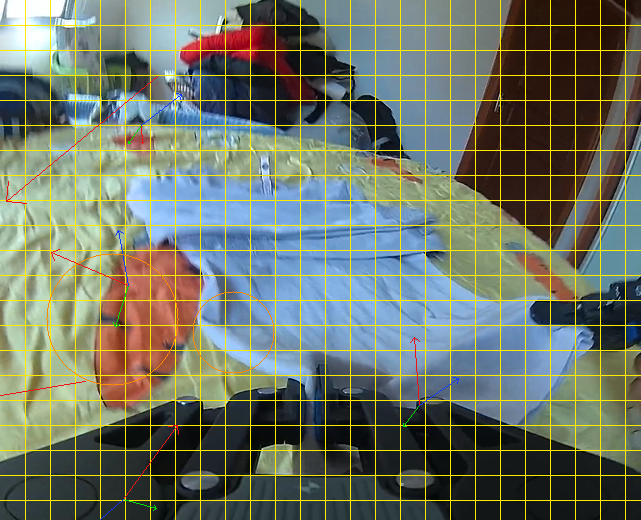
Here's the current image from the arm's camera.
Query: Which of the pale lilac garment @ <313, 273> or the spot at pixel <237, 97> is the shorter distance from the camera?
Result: pale lilac garment @ <313, 273>
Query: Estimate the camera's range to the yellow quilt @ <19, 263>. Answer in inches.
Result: 9.9
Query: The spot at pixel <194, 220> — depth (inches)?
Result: 13.7
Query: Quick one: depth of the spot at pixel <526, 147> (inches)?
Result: 80.3
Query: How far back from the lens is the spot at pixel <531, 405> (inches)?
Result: 8.0
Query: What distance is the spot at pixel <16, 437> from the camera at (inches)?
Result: 5.3
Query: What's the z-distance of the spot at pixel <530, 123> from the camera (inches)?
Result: 77.4
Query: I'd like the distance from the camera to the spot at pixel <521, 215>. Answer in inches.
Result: 87.6
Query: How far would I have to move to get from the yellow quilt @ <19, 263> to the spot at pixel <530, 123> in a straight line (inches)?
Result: 99.4
